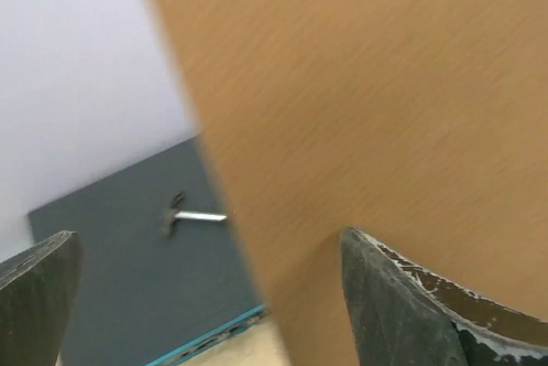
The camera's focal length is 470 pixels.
**Question:** I need the approach-axis distance from the fingertips to the brown backing board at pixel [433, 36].
**Answer:** Roughly 0.029 metres ahead of the tips.

**Question:** Gripper pointing at the brown backing board with under 0.05 metres of offset from its axis? Reply YES or NO.
**Answer:** NO

